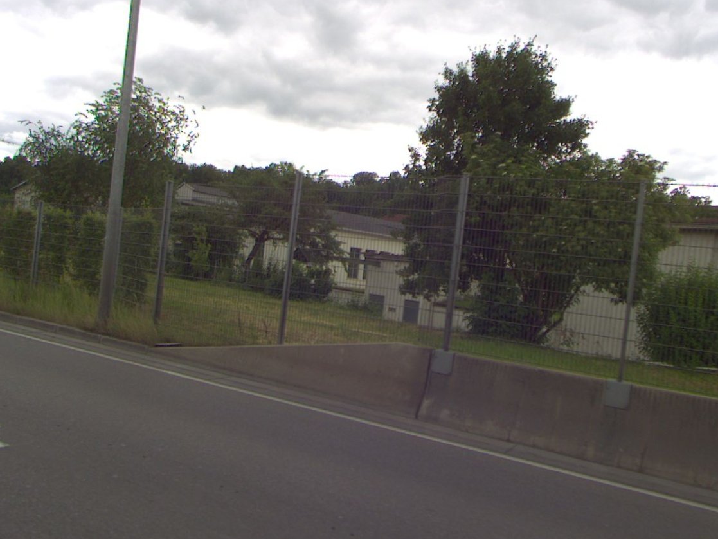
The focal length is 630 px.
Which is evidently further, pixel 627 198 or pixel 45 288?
pixel 627 198

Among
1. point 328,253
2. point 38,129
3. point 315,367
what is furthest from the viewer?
point 38,129

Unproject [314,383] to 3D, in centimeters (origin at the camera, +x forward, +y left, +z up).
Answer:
(821, 58, -143)

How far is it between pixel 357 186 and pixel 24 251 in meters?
10.8

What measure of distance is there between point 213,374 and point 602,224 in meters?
9.27

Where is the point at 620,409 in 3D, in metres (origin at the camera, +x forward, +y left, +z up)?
(6.59, -2.74, -1.41)

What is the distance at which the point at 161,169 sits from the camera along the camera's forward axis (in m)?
43.2

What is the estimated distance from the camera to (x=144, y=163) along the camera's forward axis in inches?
1715

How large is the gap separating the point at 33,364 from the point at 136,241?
6.08 metres

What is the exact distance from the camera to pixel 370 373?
799 cm

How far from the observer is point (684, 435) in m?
6.27

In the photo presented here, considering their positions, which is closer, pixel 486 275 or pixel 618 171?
pixel 618 171

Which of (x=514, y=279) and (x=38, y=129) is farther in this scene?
(x=38, y=129)

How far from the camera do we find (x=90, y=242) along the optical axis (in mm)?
14662

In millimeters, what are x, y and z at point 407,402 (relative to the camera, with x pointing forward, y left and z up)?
(7601, -582, -1546)

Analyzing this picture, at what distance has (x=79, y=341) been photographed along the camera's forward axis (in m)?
10.1

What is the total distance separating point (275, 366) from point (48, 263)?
9326mm

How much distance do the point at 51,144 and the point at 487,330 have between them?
36123 millimetres

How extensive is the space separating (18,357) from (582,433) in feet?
22.9

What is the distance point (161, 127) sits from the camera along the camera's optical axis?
45.1 m

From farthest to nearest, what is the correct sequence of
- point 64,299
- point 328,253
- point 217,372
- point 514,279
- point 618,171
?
point 328,253 → point 514,279 → point 618,171 → point 64,299 → point 217,372

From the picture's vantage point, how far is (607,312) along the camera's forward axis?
24.1 metres

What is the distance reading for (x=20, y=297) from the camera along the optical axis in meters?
11.7
